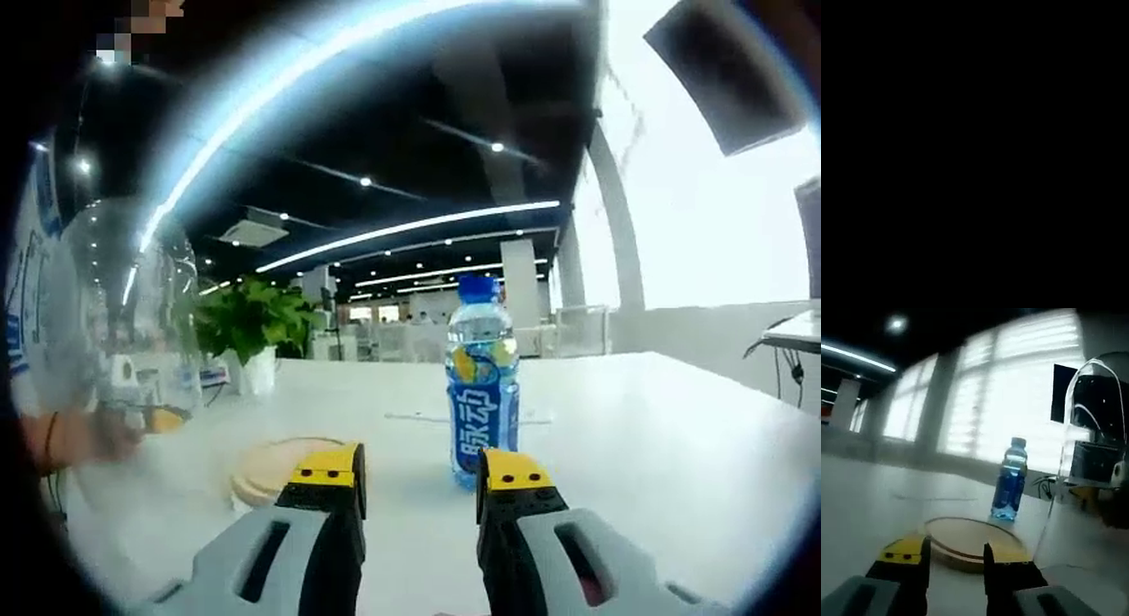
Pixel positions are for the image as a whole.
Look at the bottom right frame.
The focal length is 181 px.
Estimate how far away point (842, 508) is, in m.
0.267
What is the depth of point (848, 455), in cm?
88.5
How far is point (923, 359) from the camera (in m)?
3.388
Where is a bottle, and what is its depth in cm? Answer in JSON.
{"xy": [1009, 482], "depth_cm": 43.6}
